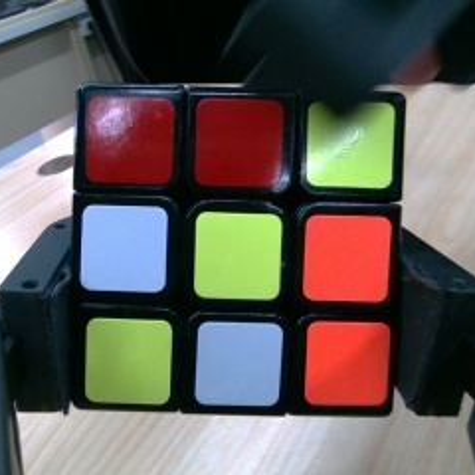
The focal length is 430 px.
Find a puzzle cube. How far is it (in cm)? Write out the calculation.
Location: (236, 258)
Endpoints: (74, 245), (396, 255)
Span in pixels = sqrt((396 - 74)^2 + (255 - 245)^2) = 322 px
Real span: about 6.1 cm
Distance = focal length * real span / span in pixels = 430 * 6.1 / 322 = 8.1 cm
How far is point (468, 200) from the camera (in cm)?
27.2
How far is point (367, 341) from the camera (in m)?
0.080
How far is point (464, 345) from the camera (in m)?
0.072
